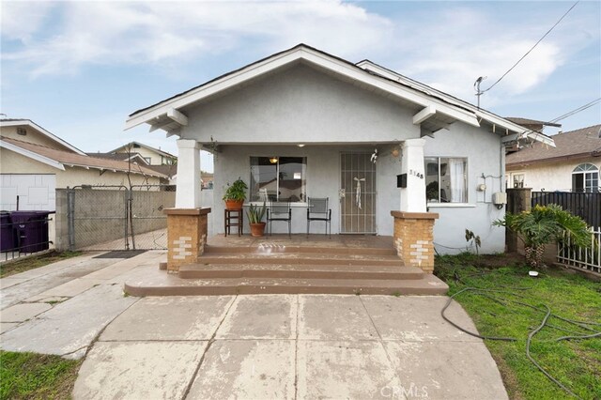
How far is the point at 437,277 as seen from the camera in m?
5.10

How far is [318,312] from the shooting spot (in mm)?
3846

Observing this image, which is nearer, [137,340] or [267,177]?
[137,340]

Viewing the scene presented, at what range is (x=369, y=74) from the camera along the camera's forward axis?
15.8 ft

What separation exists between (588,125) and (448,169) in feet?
48.7

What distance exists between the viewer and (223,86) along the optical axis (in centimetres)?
486

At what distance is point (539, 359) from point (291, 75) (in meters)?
5.46

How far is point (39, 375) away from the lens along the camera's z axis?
267 centimetres

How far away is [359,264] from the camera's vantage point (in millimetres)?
5227

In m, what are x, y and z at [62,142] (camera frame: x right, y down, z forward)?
(-12.30, -2.99, 14.00)

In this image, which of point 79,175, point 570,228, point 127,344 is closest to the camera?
point 127,344

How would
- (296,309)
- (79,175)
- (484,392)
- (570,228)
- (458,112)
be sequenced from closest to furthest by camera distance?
(484,392) → (296,309) → (458,112) → (570,228) → (79,175)

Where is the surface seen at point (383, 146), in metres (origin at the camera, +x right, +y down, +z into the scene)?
(2.24, -1.43, 7.31)

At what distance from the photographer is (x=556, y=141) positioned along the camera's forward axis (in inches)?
603

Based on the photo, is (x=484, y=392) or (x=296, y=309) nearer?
(x=484, y=392)

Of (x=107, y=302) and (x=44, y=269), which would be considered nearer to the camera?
(x=107, y=302)

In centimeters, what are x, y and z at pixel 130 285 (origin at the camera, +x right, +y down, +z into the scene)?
(-282, 143, 451)

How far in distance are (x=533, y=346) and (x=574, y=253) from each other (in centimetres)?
464

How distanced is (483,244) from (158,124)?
28.7 feet

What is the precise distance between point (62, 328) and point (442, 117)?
6988 millimetres

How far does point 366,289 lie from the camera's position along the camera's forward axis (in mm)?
4469

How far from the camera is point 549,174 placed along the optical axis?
14102 mm

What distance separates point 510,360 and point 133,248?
889 cm
